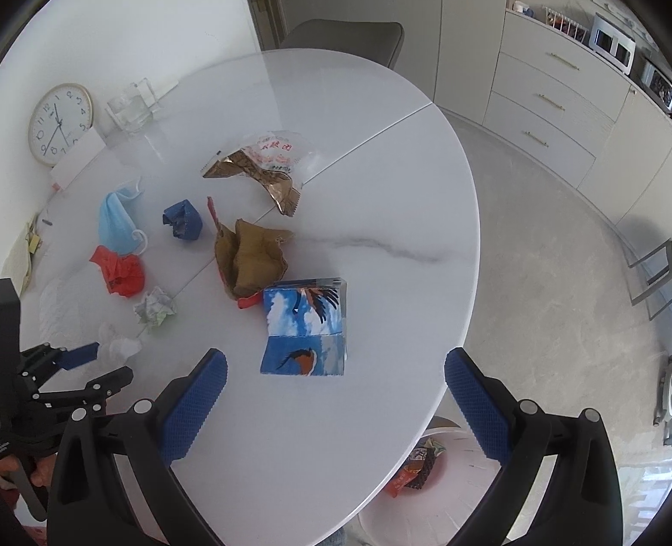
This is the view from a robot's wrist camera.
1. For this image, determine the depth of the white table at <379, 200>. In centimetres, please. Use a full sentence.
Along the camera's viewing axis, the white table at <379, 200> is 24.9 centimetres out.
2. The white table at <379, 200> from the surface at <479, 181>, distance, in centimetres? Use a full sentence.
As the crow flies, the white table at <379, 200> to the surface at <479, 181> is 130.4 centimetres.
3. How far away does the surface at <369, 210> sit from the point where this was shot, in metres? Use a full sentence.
The estimated depth of the surface at <369, 210> from the camera is 0.244 metres.
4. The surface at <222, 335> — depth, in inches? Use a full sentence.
Relative to the camera, the surface at <222, 335> sits at a depth of 7.9 inches.
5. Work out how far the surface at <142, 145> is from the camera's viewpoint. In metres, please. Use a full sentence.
The surface at <142, 145> sits 0.397 metres from the camera.
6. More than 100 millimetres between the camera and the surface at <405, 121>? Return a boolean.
true
